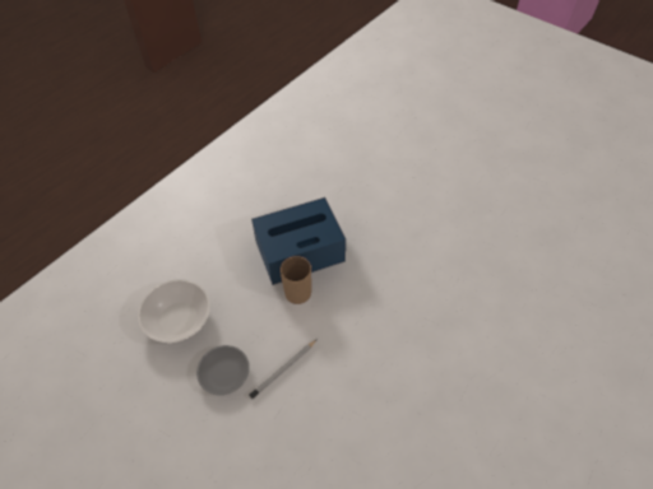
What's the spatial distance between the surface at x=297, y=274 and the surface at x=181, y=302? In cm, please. 19.1 centimeters
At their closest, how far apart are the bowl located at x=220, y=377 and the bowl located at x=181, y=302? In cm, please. 3.3 centimeters
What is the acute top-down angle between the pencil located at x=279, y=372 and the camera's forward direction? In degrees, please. 47 deg
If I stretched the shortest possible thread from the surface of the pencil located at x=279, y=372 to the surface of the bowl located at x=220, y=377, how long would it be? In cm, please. 1.6 centimeters
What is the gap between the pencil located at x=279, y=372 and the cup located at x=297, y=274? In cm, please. 6.8 centimeters
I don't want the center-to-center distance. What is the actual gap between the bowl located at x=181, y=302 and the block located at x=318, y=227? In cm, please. 10.1 centimeters
